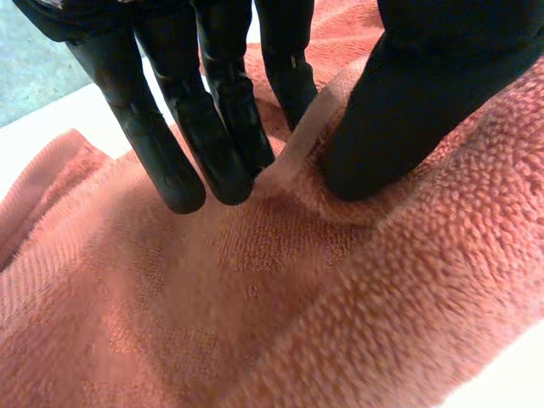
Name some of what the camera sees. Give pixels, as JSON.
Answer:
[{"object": "towel", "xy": [255, 288]}]

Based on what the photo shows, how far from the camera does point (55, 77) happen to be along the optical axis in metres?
0.551

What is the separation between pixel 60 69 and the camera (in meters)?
0.552

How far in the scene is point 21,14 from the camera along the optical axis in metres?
0.500

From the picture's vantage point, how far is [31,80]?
1.741 feet

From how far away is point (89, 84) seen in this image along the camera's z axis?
0.584m
